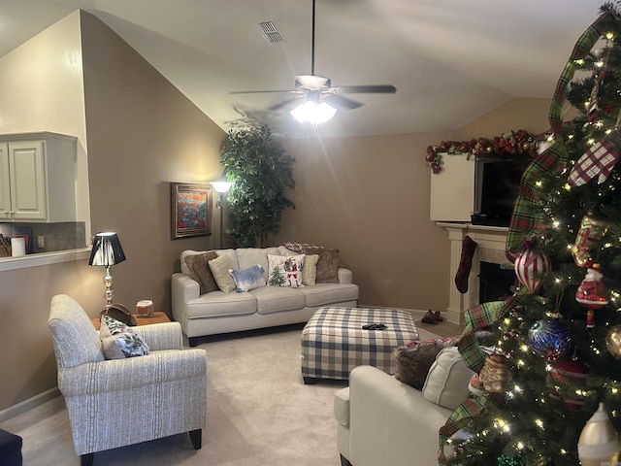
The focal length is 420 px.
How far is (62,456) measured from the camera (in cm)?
246

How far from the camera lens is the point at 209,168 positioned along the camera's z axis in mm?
5504

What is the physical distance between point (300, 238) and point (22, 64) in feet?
12.3

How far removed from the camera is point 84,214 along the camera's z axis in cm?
380

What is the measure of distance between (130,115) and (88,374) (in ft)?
9.44

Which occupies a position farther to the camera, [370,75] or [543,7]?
[370,75]

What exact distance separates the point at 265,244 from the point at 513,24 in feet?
14.3

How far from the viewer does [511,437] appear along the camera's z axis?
3.87 ft

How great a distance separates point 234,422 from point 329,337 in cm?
99

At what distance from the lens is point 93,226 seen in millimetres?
3830

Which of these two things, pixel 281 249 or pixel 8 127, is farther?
pixel 281 249

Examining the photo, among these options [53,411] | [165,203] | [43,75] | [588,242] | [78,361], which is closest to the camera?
[588,242]

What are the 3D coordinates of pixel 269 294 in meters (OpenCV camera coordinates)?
(-0.45, 0.67, 4.55)

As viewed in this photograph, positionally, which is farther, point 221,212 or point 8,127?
point 221,212

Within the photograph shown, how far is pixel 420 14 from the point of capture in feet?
9.50

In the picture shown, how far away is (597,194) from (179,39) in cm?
396

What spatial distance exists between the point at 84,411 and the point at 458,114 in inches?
180

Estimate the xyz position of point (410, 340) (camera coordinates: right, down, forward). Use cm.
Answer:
(82, 88, 341)

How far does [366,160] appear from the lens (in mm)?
5672

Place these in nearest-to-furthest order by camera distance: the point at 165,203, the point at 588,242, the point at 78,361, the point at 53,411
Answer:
the point at 588,242 < the point at 78,361 < the point at 53,411 < the point at 165,203

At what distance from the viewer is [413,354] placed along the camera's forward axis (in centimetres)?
205

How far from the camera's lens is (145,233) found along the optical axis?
4.51m

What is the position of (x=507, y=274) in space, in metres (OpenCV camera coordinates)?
(2.16, 0.45, 4.57)
